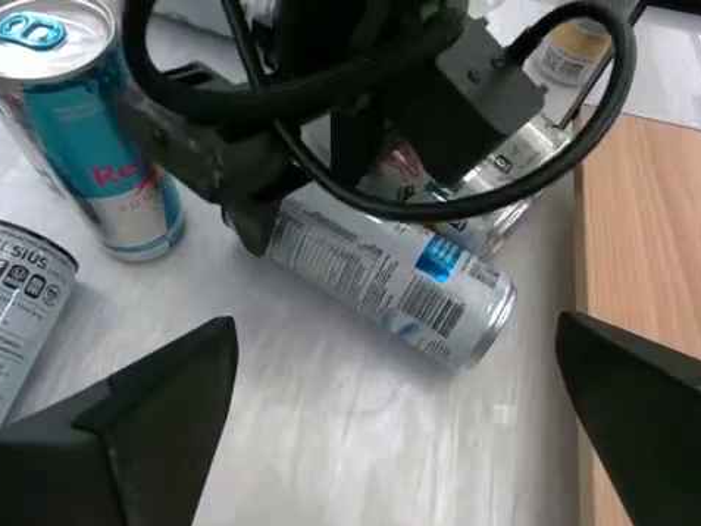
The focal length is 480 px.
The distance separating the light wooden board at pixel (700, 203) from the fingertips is 27.1cm.
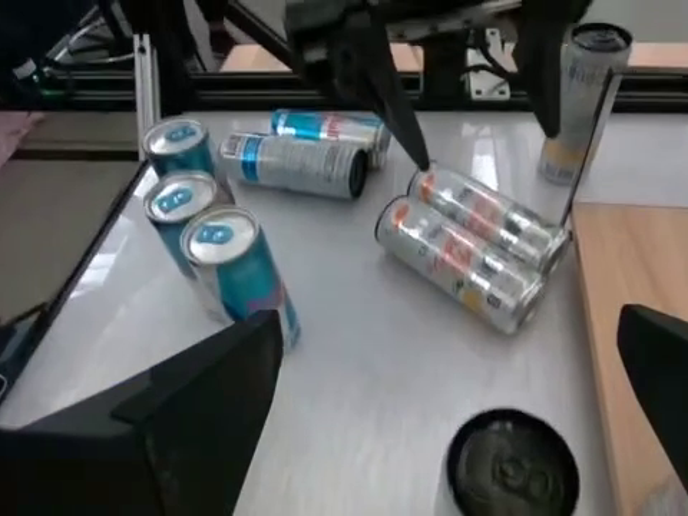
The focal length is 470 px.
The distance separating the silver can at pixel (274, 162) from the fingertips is 42.2cm.
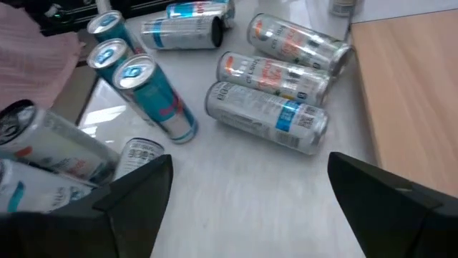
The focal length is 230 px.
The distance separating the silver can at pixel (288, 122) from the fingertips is 17.1cm.
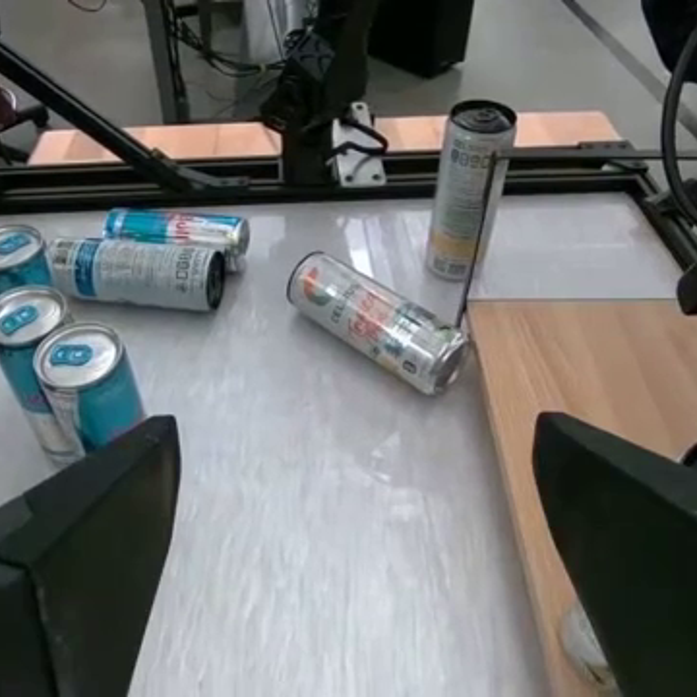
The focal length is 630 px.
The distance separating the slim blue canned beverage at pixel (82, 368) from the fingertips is 28.7cm.
